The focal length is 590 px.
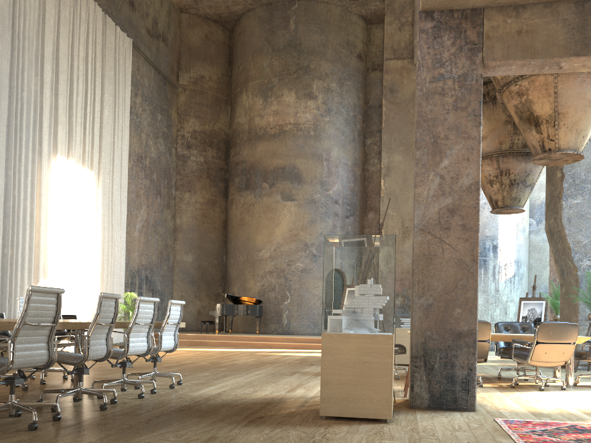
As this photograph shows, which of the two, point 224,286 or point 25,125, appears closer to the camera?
point 25,125

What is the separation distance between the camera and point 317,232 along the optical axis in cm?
1989

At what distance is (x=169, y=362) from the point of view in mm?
10362

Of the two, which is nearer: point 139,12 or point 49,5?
point 49,5

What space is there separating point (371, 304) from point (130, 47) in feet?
56.5

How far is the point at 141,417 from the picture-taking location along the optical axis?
4.61m

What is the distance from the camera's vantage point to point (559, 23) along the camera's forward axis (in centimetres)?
585

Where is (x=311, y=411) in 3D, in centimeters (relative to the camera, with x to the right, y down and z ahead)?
(14, 170, 512)

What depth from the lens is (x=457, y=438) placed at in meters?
4.05

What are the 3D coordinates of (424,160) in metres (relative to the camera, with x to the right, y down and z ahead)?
(1.25, -0.58, 5.86)

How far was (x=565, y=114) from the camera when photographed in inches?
386

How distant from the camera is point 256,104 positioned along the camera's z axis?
21.0 m

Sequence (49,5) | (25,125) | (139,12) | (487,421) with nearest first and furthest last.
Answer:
(487,421) → (25,125) → (49,5) → (139,12)

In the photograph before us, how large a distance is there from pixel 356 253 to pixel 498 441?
46.8 m

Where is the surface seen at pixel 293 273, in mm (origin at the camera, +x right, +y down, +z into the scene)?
(-77, 1715, 19566)

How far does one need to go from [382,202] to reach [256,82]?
9.86 meters

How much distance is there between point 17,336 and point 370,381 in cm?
270

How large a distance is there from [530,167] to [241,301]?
30.8 feet

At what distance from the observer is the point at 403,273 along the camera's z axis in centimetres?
1255

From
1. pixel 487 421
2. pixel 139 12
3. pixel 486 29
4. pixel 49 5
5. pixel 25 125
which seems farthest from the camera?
pixel 139 12

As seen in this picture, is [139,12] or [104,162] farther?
[139,12]

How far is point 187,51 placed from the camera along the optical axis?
2195 centimetres

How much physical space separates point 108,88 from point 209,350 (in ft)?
24.2
